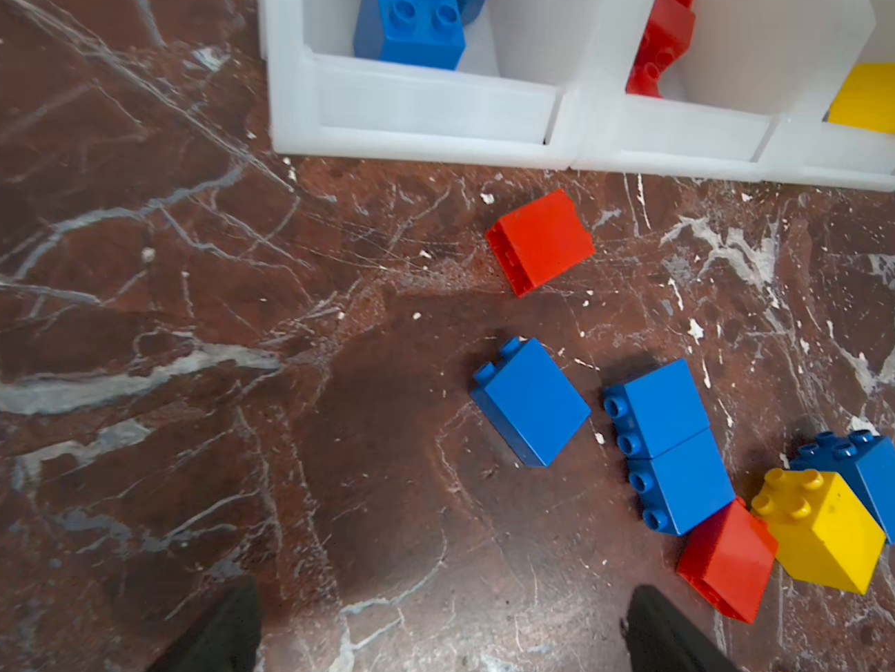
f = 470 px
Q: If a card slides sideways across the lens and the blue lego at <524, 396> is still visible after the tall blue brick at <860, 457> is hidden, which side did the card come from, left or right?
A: right
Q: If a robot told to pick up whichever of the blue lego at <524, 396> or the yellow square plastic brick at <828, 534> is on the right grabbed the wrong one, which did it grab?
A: the blue lego
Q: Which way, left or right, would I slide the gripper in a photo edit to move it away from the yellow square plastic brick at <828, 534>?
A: left
